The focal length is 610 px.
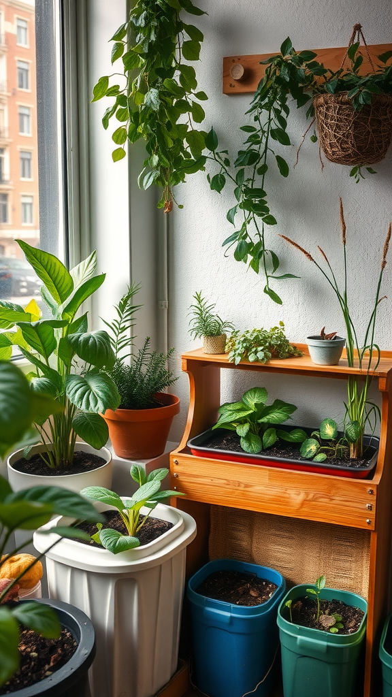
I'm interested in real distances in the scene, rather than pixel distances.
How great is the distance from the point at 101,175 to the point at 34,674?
5.27ft

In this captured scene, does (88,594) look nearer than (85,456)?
Yes

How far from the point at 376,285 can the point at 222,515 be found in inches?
37.3

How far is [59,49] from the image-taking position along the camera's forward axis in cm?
210

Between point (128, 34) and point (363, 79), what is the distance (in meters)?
0.88

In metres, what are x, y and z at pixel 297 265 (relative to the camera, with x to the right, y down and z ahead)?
(0.34, -0.28, 2.05)

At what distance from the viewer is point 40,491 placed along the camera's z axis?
102 centimetres

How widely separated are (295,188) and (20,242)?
0.91 metres

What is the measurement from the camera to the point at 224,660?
1.82m

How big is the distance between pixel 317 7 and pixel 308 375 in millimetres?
1155

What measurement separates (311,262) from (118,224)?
69cm

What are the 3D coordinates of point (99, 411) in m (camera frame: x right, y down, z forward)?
(-0.26, 0.17, 1.62)

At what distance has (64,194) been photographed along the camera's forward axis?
2170mm

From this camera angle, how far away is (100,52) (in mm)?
2143

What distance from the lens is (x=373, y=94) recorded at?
5.36ft

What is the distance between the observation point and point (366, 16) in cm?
185

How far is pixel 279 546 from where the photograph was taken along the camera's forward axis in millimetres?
2061

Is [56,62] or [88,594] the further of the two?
[56,62]

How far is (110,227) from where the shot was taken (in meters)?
2.20

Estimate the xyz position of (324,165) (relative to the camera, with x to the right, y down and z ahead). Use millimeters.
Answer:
(415, -587, 1962)

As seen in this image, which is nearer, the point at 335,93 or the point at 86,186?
the point at 335,93
